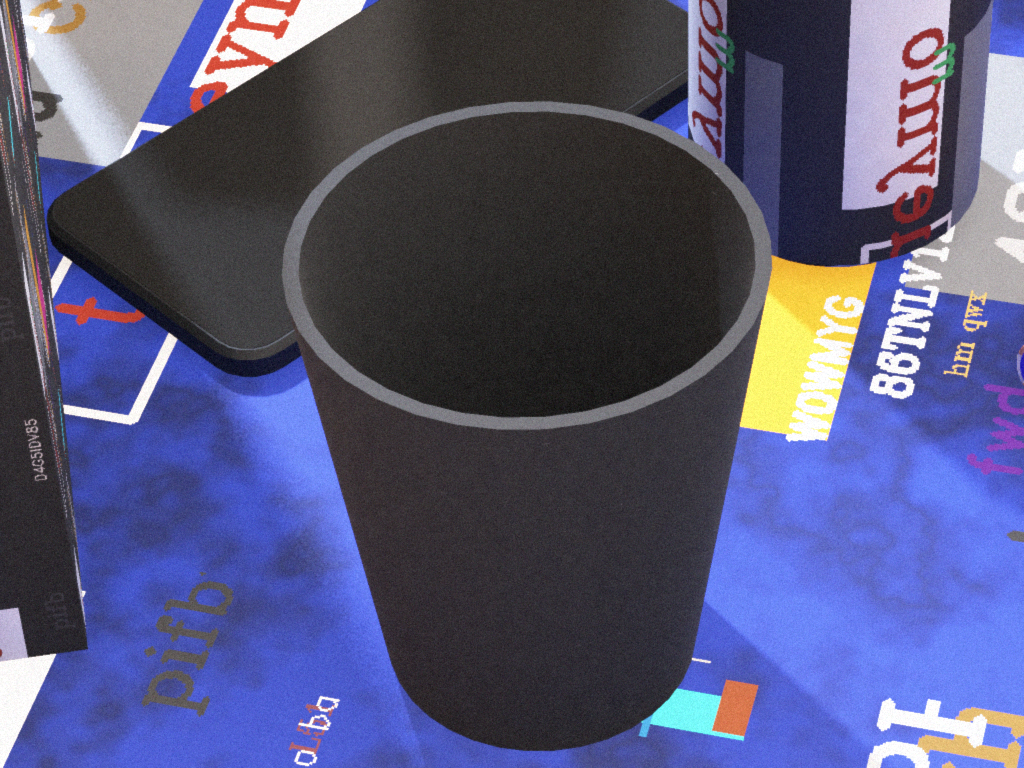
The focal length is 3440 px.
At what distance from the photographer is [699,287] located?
0.652 m

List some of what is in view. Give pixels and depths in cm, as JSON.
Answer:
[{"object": "cup", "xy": [532, 315], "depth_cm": 67.8}]

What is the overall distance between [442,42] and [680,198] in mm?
181

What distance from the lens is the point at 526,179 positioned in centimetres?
65.9

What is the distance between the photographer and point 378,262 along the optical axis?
2.148ft

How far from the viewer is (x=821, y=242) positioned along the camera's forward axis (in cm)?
75.4

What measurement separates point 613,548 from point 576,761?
63 millimetres

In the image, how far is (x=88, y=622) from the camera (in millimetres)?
697

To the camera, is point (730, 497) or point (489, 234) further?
point (730, 497)

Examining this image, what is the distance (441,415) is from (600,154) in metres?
0.083

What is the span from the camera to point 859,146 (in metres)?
0.734

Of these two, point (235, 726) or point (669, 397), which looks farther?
point (235, 726)

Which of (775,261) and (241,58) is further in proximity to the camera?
(241,58)

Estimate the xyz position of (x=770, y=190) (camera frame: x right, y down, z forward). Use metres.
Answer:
(0.056, -0.042, 0.748)

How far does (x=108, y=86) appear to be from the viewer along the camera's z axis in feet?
2.693

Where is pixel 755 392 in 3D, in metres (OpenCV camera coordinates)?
(0.052, 0.002, 0.738)

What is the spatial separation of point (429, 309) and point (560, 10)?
0.173 meters

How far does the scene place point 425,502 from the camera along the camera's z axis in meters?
0.613
